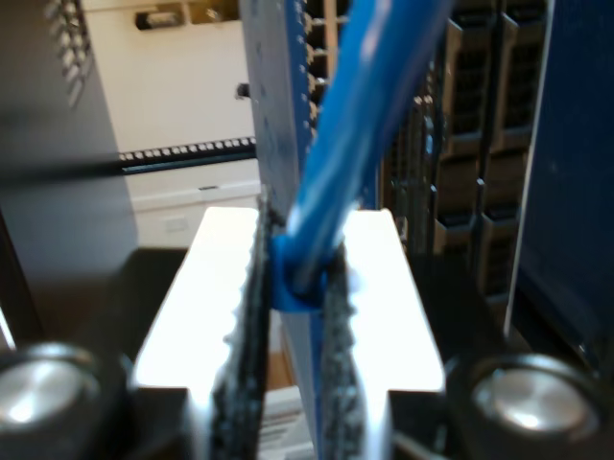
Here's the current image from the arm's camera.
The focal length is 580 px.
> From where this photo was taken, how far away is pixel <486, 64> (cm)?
31.6 cm.
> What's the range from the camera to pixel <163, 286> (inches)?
3.3 in.
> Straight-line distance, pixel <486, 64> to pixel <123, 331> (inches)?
11.3 in.
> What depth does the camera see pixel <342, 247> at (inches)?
3.7 in.
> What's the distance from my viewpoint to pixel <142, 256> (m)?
0.090 m.
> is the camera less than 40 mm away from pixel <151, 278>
No.
